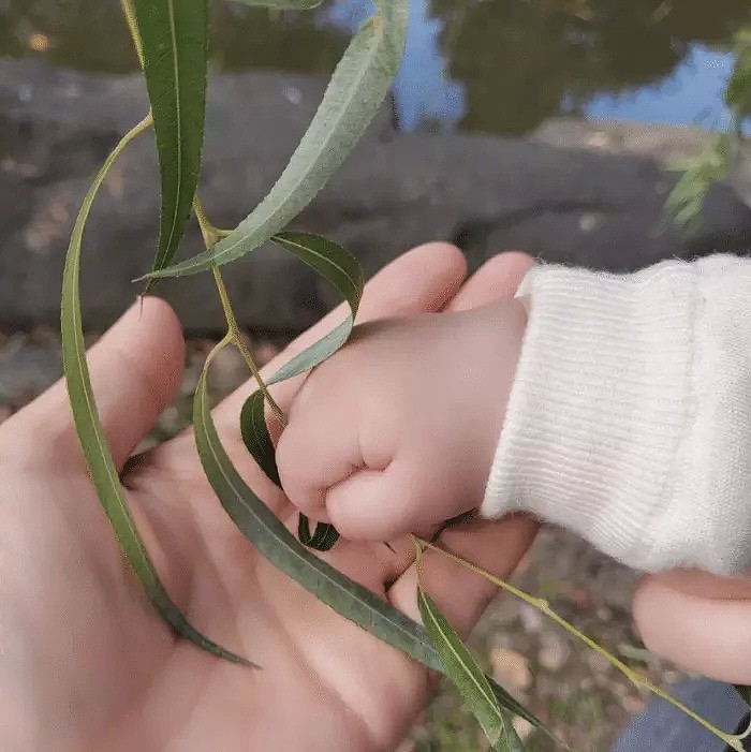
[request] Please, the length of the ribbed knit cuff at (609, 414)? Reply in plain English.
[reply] End to end, the ribbed knit cuff at (609, 414) spans about 5.9 centimeters.
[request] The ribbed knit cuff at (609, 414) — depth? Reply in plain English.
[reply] Relative to the camera, the ribbed knit cuff at (609, 414) sits at a depth of 26.4 centimeters.
